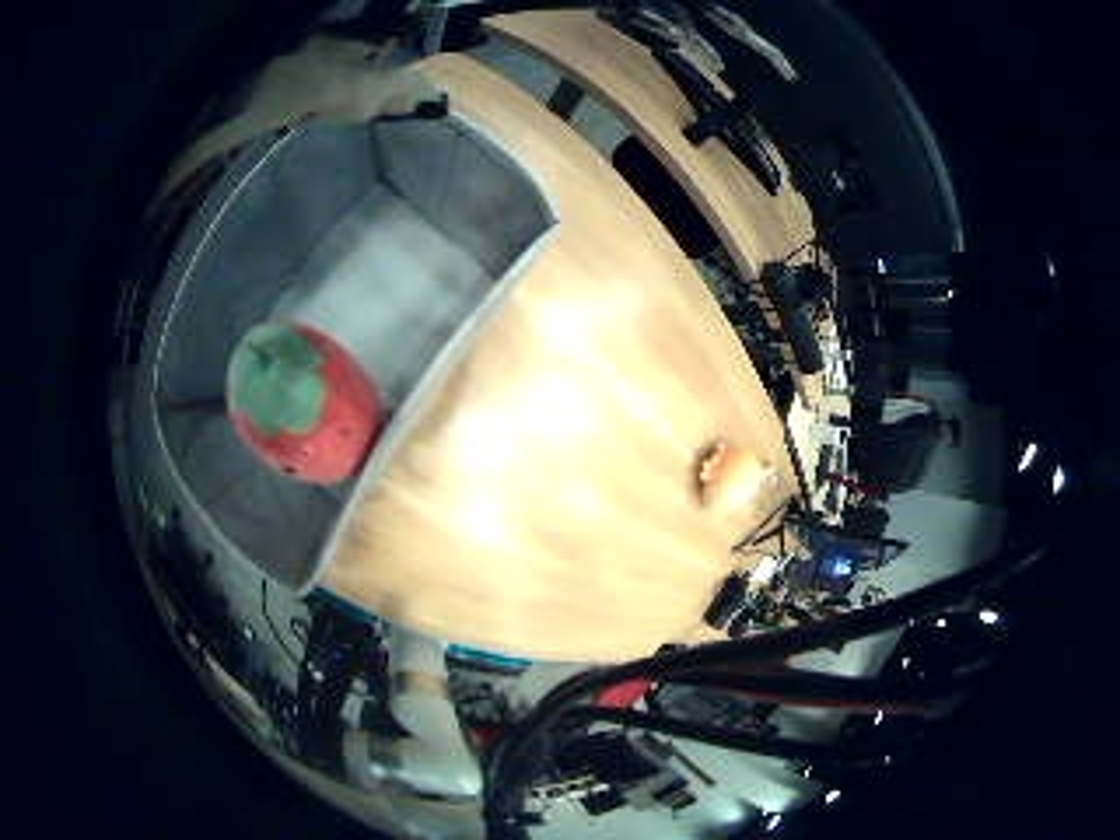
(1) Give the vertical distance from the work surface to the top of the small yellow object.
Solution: 10.0 centimetres
